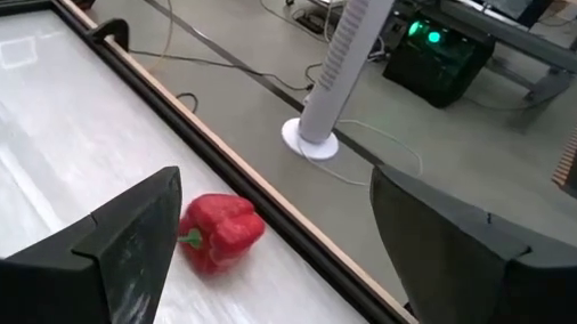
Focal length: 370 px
In order to align with the red pepper near x=220, y=225, should the arm translate left or right? Reply in plain English.
To center on the red pepper near x=220, y=225, the arm must translate left.

Estimate the distance between the camera and the red pepper near x=220, y=225. Reply in plain English.
In this image, the depth of the red pepper near x=220, y=225 is roughly 35 centimetres.

Which way in the onboard image, up or down, gets the tool pointing at the red pepper near x=220, y=225? Reply in plain English.
In image space, the end effector points at the red pepper near x=220, y=225 after moving down.

